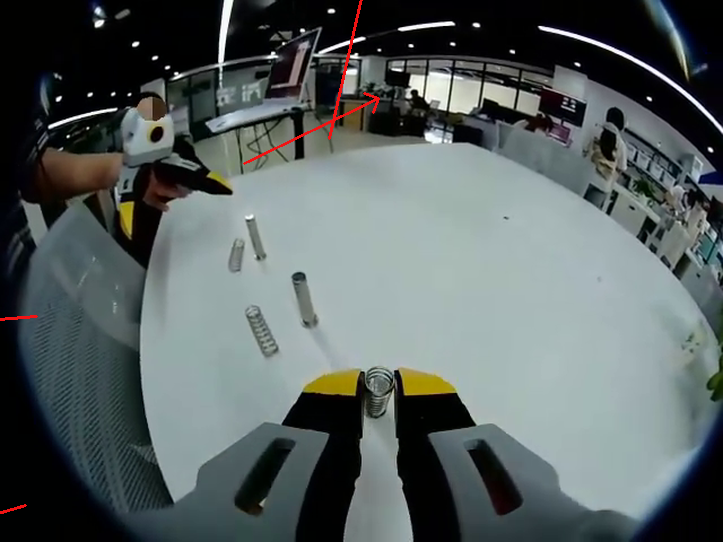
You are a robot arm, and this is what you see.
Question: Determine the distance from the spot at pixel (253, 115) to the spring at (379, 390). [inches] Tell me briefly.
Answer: Best guess: 26.6 inches.

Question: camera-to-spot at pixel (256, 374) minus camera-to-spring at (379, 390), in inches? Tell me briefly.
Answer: About 2.2 inches.

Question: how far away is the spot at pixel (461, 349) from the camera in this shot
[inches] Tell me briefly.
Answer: Roughly 7.7 inches.

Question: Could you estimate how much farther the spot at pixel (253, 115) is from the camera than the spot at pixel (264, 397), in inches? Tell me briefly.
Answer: The spot at pixel (253, 115) sits 13.1 inches further back.

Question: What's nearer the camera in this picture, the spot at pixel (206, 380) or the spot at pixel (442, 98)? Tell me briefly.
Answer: The spot at pixel (206, 380) is the nearer one.

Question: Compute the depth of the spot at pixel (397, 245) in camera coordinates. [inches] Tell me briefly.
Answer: Maybe 12.2 inches.

